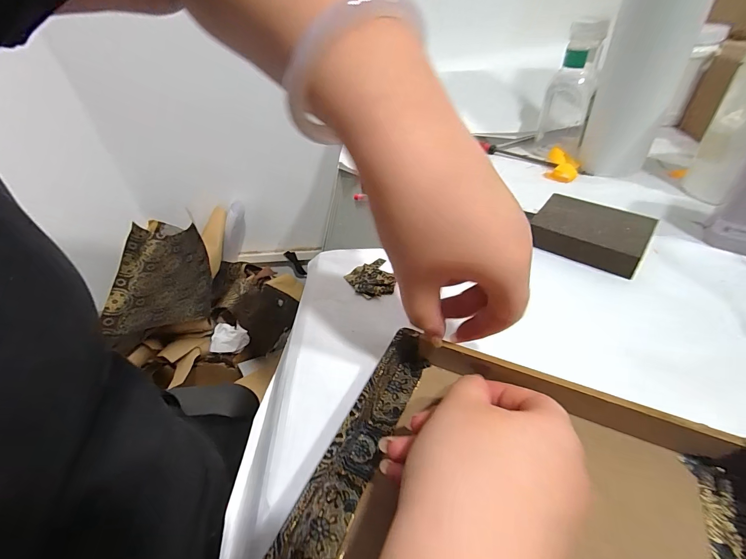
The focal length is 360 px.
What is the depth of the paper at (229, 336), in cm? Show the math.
Edge pixels: (210, 339), (249, 339)
True size: about 8.1 cm
Size in pixels = 249 - 210 = 39 px
Distance = focal length * true size / size in pixels = 360 * 8.1 / 39 = 74.8 cm
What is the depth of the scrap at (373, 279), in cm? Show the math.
Edge pixels: (353, 290), (393, 274)
True size: about 4.1 cm
Size in pixels = sqrt((393 - 353)^2 + (290 - 274)^2) = 43 px
Distance = focal length * true size / size in pixels = 360 * 4.1 / 43 = 34.3 cm
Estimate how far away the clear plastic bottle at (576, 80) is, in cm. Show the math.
Edge pixels: (590, 17), (557, 137)
True size: about 16.6 cm
Size in pixels = sqrt((590 - 557)^2 + (137 - 17)^2) = 124 px
Distance = focal length * true size / size in pixels = 360 * 16.6 / 124 = 48.2 cm
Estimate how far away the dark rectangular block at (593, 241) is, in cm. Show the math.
Edge pixels: (527, 214), (644, 253)
True size: about 12.2 cm
Size in pixels = sqrt((644 - 527)^2 + (253 - 214)^2) = 123 px
Distance = focal length * true size / size in pixels = 360 * 12.2 / 123 = 35.7 cm
